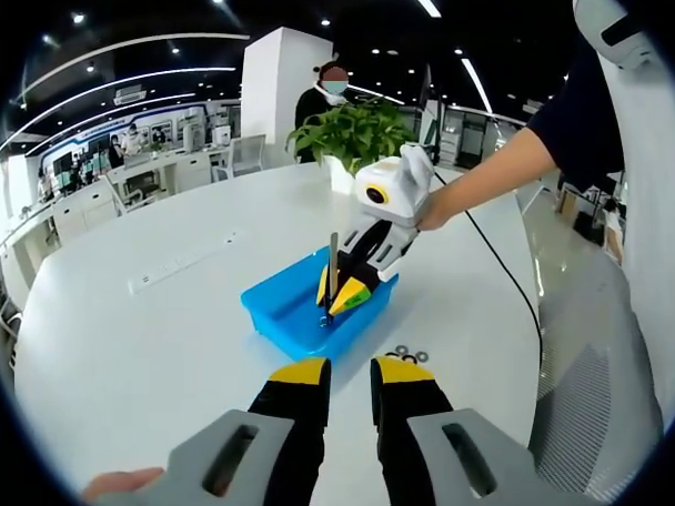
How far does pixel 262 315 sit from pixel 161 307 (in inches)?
7.97

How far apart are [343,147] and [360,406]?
0.628m

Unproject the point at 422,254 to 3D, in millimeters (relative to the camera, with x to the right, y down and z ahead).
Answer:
(170, 3, 451)

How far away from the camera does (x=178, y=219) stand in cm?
57.2

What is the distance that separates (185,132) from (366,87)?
400.5 centimetres

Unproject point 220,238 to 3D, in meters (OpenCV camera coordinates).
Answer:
(-0.263, -0.033, 0.480)

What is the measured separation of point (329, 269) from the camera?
261 mm

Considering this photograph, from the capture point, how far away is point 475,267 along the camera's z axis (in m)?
0.412

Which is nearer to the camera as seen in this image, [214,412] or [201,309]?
[214,412]

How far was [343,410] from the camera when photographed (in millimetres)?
190

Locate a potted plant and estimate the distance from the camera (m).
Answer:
(350,135), 0.622 m

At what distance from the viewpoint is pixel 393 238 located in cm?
25.9

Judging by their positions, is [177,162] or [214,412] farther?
[177,162]

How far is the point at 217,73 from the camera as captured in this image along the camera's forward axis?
3627 mm

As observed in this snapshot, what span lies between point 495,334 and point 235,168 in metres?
2.665

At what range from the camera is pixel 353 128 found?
1.963 feet

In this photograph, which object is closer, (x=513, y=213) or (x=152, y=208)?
(x=152, y=208)

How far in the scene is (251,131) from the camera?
309.3cm
